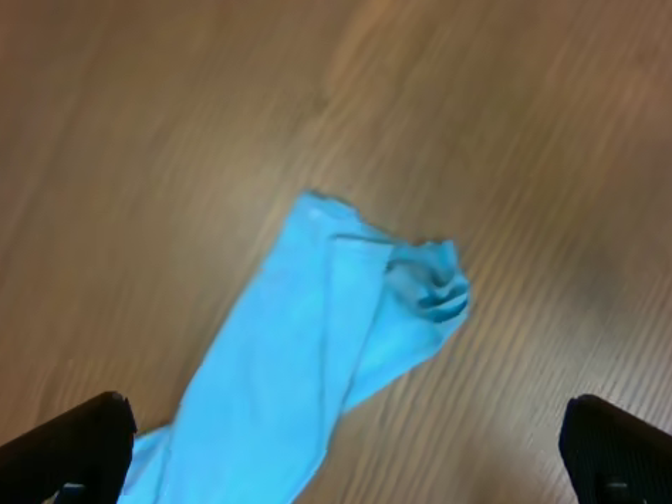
the point at <296, 200> observed depth (centimeters) = 39
depth at the point at <362, 376> (centimeters) = 38
point-to-point distance the point at <330, 266>–the point at <148, 183> (centimeters) = 18
the point at <148, 183> depth from viewpoint (centimeters) = 41
